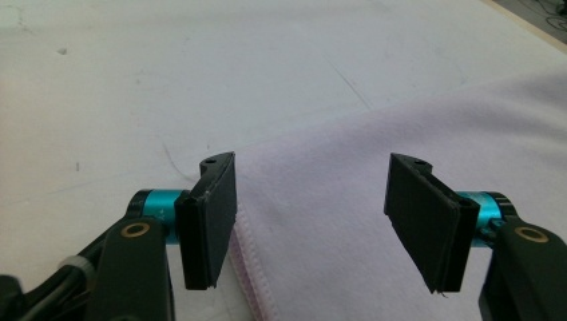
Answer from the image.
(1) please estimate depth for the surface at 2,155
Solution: 14.2 cm
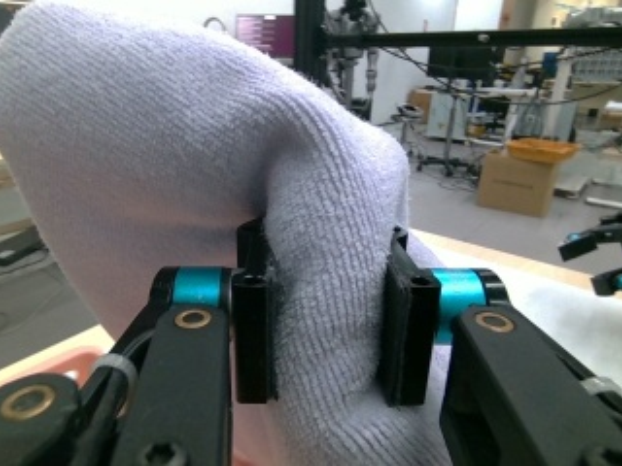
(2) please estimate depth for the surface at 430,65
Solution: 384.6 cm
